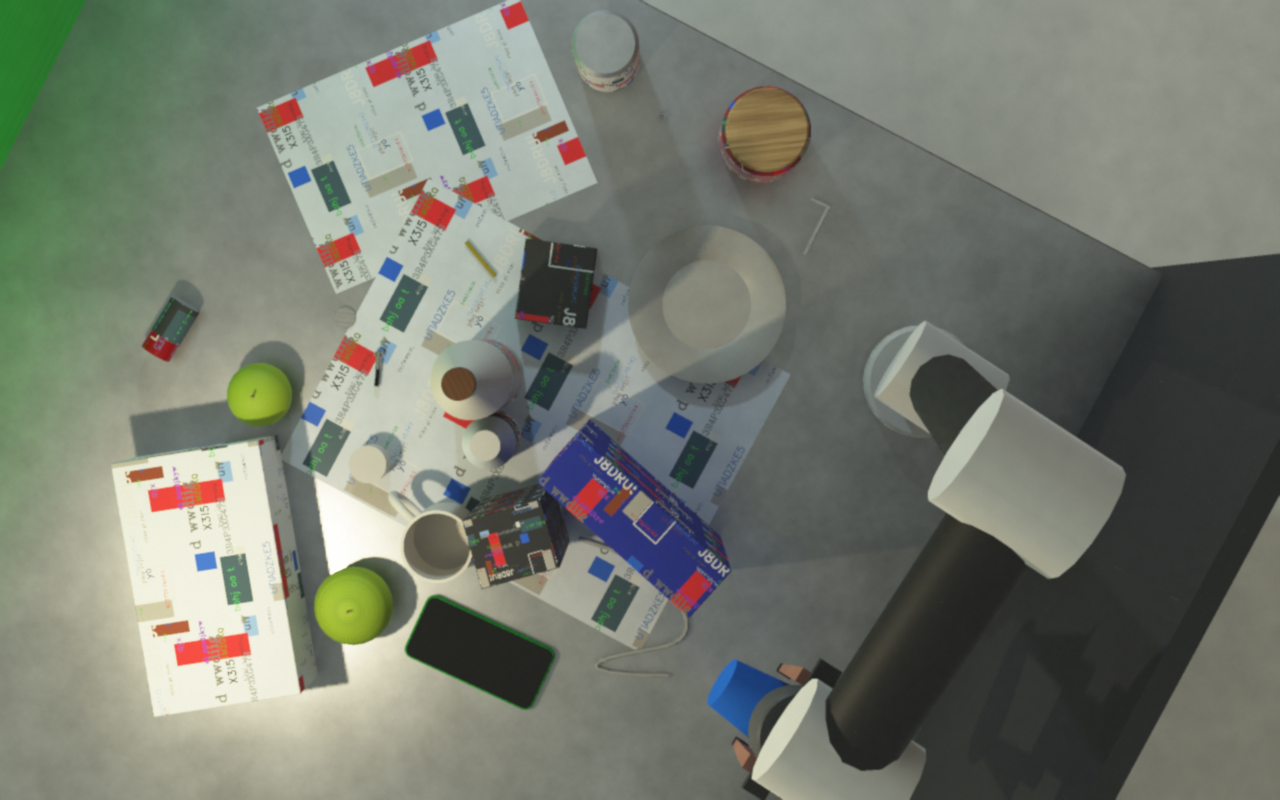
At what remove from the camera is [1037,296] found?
78.01 inches

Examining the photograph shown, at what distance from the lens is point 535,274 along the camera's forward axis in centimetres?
195.5

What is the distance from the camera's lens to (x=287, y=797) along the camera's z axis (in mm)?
2009

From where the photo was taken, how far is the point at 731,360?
1.975 metres

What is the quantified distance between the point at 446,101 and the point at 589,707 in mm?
652

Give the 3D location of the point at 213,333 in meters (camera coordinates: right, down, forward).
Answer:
(-0.447, -0.070, 1.990)

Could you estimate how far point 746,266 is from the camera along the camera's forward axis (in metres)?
1.973

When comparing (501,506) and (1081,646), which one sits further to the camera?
(501,506)

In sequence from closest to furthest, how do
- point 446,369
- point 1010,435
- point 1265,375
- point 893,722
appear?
point 1010,435 < point 893,722 < point 1265,375 < point 446,369

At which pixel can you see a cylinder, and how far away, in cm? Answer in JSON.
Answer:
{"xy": [369, 463], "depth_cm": 196.2}

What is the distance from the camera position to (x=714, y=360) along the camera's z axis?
197.6 centimetres

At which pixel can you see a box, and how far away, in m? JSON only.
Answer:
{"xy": [215, 575], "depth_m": 1.900}

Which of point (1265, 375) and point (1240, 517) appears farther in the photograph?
point (1265, 375)

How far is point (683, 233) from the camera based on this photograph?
196.7cm

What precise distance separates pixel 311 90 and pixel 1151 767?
4.922ft

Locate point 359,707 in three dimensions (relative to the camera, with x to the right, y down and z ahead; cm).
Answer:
(-29.6, 32.4, 200.5)

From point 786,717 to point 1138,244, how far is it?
1400 millimetres

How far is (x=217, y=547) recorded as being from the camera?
6.228 ft

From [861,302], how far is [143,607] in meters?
0.795
